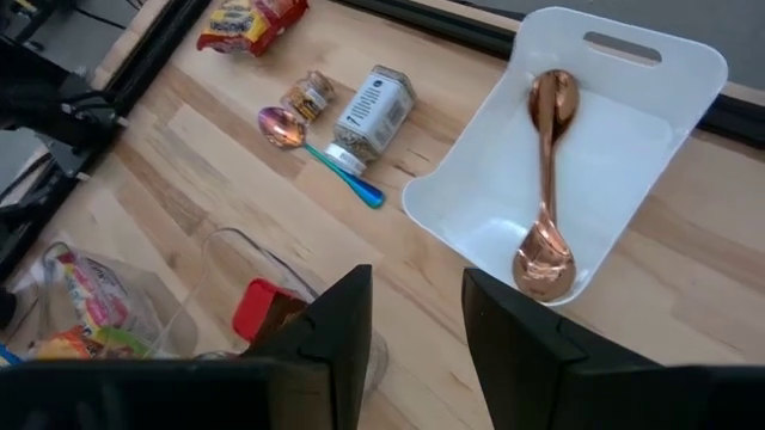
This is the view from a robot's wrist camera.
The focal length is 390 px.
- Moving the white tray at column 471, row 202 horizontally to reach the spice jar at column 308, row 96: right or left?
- left
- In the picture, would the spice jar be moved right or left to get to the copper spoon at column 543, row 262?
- right
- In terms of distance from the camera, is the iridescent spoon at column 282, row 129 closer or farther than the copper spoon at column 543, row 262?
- farther
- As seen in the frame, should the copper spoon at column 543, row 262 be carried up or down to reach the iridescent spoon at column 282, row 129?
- up
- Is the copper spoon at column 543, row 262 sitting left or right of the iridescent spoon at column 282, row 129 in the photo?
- right
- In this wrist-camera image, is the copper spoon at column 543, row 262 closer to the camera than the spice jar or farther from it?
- closer
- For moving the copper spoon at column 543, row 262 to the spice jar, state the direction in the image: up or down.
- up
